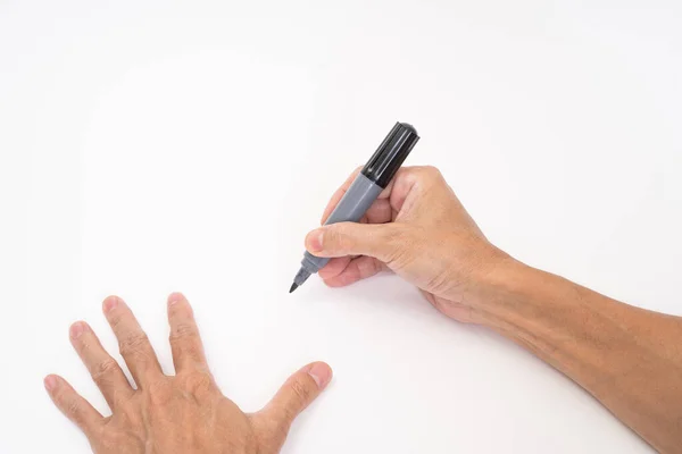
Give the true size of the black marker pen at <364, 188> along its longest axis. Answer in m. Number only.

0.151

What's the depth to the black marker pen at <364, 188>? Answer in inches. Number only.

23.0

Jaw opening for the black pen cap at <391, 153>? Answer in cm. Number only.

2.0

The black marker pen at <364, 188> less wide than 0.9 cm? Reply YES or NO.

NO

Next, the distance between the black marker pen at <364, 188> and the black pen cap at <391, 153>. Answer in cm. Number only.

3.4

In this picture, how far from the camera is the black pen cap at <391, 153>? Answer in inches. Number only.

22.5

